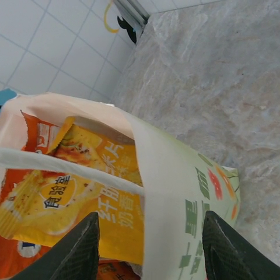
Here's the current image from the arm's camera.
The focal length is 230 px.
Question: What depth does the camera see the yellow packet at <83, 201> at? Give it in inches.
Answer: approximately 6.0in

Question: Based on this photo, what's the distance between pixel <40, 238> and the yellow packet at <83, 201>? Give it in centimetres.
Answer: approximately 3.3cm

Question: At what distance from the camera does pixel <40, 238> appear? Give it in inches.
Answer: approximately 5.2in

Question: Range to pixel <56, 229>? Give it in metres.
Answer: approximately 0.138m

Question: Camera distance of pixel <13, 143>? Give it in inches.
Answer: approximately 8.5in

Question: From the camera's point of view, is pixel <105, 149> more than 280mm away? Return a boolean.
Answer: false

